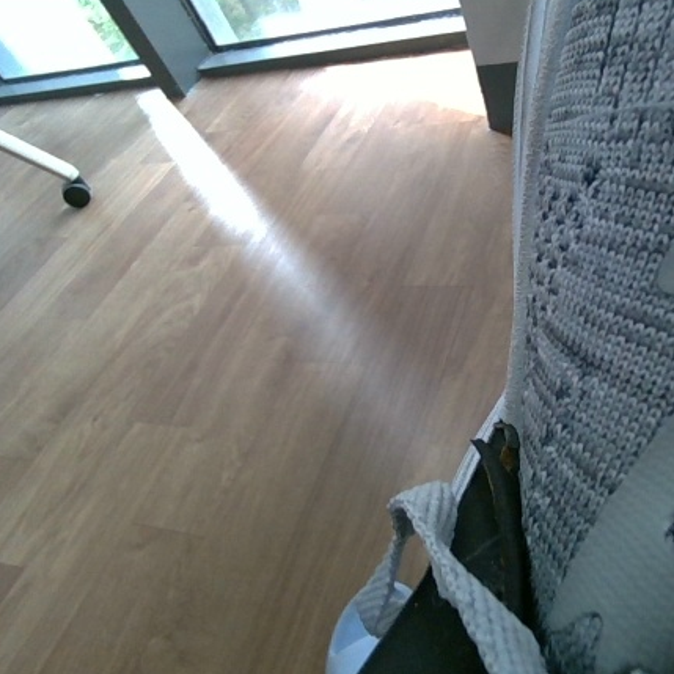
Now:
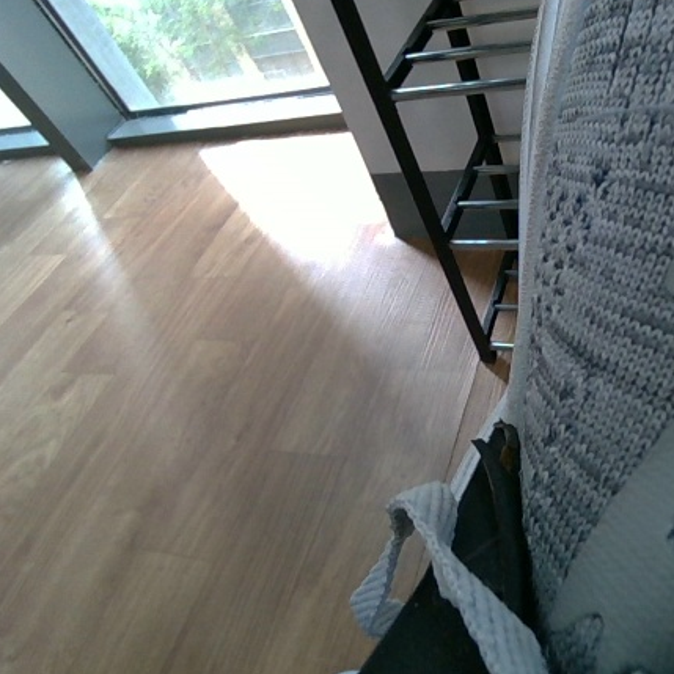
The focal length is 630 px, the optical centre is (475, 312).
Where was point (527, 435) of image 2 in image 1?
on the gripper
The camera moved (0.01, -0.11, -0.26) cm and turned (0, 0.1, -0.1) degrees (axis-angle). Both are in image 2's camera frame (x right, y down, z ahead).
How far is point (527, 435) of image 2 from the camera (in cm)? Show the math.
Same point in image 1: it moves with the camera, so can't triangulate
Depth: about 8.2 cm
